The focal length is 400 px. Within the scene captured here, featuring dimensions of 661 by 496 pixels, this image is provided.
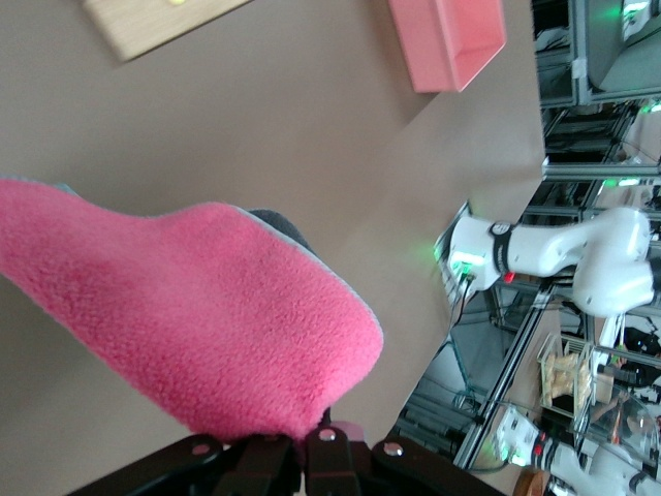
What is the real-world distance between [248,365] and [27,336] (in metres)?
0.40

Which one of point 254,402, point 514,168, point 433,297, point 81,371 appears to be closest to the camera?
point 254,402

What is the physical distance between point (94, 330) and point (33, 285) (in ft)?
0.09

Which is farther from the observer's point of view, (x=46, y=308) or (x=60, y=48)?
(x=60, y=48)

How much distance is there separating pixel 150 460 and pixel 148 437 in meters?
0.49

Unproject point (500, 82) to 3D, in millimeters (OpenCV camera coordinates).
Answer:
(477, -488, 1138)

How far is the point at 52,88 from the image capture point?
39.6cm

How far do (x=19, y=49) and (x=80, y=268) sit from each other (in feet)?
1.22

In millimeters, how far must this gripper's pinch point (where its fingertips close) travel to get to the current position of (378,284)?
679

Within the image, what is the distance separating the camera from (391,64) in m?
0.78

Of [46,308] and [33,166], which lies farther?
[33,166]

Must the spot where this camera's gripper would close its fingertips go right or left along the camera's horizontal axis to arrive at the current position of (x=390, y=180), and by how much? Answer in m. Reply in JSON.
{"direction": "right", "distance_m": 0.127}

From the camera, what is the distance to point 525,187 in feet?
4.57

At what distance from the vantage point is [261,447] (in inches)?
4.38

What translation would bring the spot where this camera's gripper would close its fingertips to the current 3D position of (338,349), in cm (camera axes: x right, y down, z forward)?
(1.2, -2.8, -2.4)

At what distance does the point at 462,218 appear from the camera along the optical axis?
1.07 meters

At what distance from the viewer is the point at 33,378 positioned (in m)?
0.41

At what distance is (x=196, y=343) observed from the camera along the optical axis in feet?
0.43

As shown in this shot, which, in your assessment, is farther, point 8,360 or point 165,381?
point 8,360

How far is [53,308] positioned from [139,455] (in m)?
0.47

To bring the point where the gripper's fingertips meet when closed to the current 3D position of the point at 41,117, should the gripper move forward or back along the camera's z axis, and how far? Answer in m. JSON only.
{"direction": "forward", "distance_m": 0.228}

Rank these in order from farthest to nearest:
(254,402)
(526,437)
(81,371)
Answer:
(526,437)
(81,371)
(254,402)

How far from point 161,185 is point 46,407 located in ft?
0.90

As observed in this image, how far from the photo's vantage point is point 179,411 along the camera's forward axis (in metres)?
0.12

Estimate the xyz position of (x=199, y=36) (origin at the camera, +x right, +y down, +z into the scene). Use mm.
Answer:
(-167, -270, 497)

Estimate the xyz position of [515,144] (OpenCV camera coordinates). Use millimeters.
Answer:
(586, -348, 1280)

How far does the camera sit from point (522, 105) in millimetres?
1282
